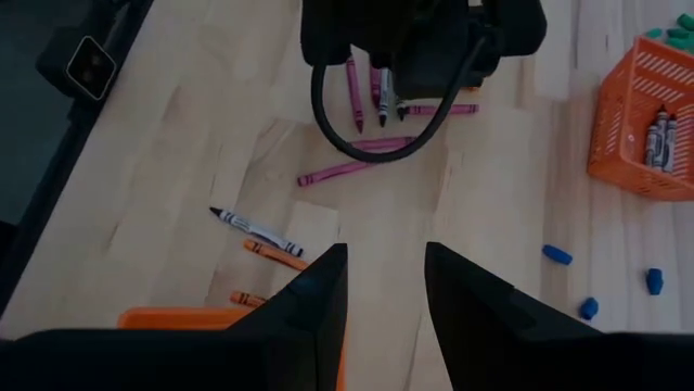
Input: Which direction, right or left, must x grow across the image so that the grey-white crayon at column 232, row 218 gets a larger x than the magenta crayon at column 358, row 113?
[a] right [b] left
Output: [b] left
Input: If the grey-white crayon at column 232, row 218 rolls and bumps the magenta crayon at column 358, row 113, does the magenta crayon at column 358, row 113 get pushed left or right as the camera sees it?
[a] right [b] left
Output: [a] right
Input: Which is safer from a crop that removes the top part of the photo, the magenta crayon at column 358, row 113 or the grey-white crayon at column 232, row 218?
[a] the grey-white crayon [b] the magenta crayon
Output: [a] the grey-white crayon
